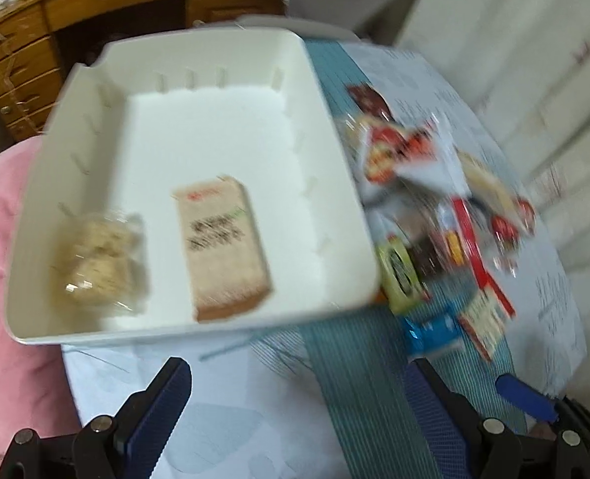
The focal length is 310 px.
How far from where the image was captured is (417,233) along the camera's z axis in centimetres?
28.7

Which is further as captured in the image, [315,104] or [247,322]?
[315,104]

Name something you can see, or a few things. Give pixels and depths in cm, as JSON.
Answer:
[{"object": "tan snack packet", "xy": [222, 247], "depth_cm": 25.1}, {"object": "white bin", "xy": [336, 222], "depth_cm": 23.5}]

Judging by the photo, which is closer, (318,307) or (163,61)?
(318,307)

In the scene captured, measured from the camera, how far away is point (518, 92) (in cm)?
36.6

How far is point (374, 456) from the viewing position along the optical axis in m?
0.211

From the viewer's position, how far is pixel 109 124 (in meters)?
0.303

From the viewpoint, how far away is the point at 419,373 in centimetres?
9.5

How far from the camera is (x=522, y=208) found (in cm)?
34.3

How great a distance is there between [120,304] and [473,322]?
32.9 centimetres

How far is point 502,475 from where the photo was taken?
0.042 m

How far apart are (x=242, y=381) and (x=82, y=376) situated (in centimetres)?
14.3

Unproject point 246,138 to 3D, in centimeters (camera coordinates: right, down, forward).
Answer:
(-5.3, -11.4, 32.5)

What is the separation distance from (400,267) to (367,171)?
0.326ft

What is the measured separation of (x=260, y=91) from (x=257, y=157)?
0.116m

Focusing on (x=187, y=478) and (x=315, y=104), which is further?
(x=315, y=104)

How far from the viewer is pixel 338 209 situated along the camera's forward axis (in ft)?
0.754

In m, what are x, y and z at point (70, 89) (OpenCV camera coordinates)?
(-0.219, -0.160, 0.214)
